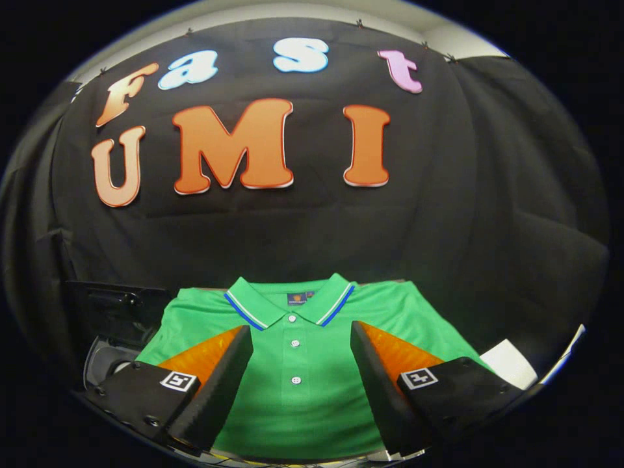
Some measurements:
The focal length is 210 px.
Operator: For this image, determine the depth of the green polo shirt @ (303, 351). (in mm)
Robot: Somewhere near 177 millimeters.
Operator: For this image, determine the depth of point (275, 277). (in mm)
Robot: Somewhere near 745 millimeters.
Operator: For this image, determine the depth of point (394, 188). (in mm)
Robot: Somewhere near 675 millimeters.
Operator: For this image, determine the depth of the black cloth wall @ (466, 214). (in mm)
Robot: Somewhere near 755 millimeters.
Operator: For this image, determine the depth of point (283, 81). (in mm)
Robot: Somewhere near 480 millimeters.
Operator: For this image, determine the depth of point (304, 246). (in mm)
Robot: Somewhere near 713 millimeters.
